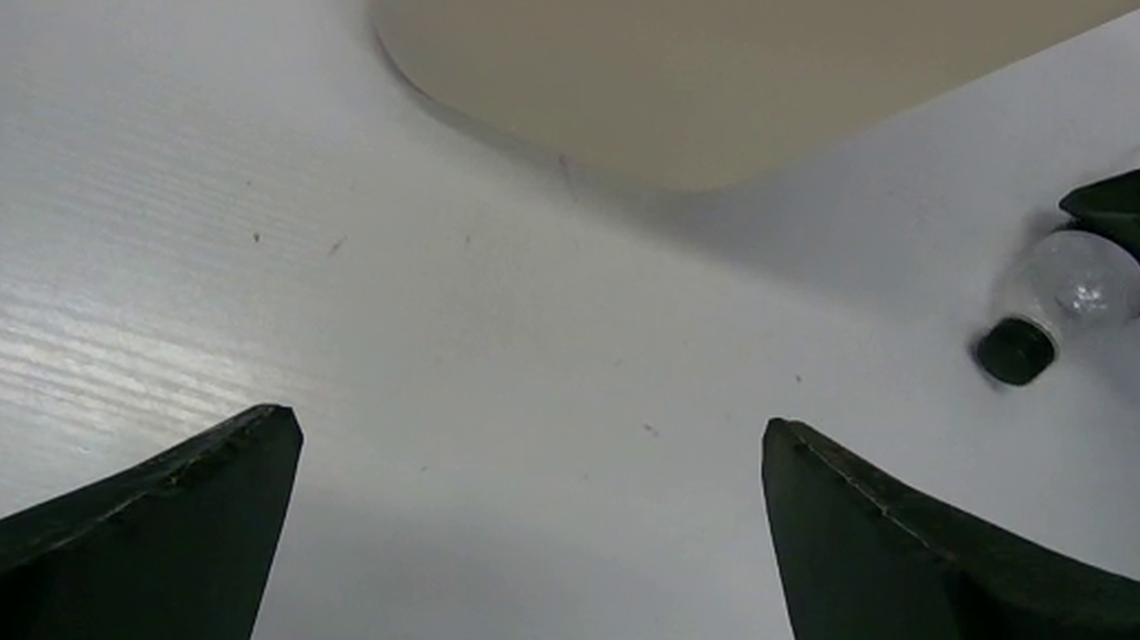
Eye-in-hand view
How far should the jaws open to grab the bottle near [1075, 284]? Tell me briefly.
Best guess: 4.4 cm.
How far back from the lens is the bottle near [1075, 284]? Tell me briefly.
39.2 cm from the camera.
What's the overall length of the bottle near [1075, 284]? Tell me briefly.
7.9 cm.
